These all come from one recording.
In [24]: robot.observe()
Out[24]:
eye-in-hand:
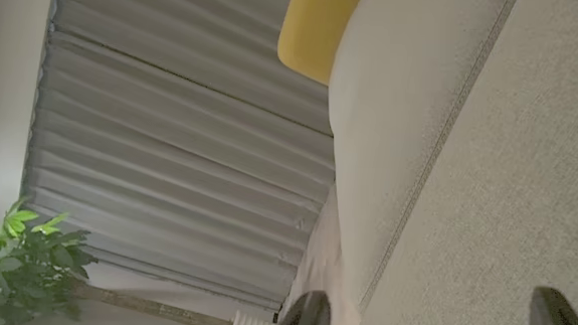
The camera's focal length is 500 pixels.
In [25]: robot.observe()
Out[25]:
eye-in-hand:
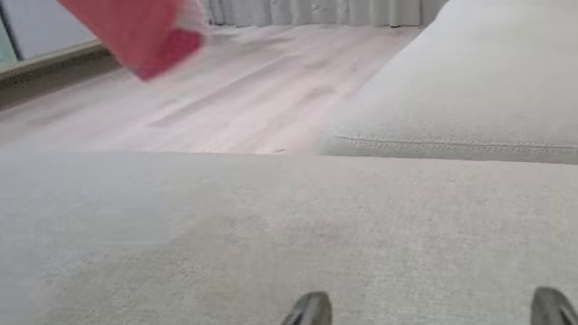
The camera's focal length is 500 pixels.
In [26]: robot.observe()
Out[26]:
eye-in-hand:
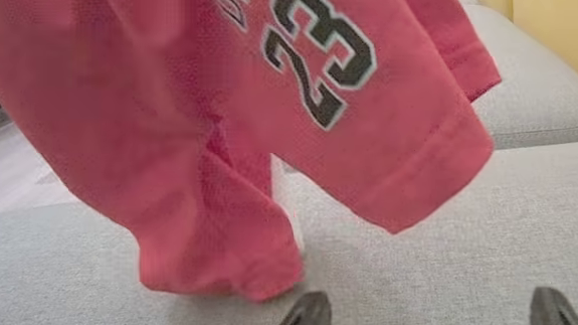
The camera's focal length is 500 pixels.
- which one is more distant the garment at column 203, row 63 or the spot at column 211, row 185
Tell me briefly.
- The spot at column 211, row 185 is further.
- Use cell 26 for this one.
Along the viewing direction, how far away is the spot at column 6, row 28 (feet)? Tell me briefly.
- About 0.6ft from the camera.
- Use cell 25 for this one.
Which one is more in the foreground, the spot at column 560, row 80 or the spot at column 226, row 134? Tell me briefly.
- It looks like the spot at column 560, row 80 is nearer.
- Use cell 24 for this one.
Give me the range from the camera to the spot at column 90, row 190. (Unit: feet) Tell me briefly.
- The camera is 13.6ft from the spot at column 90, row 190.
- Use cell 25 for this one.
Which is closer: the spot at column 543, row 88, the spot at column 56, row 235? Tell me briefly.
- the spot at column 56, row 235
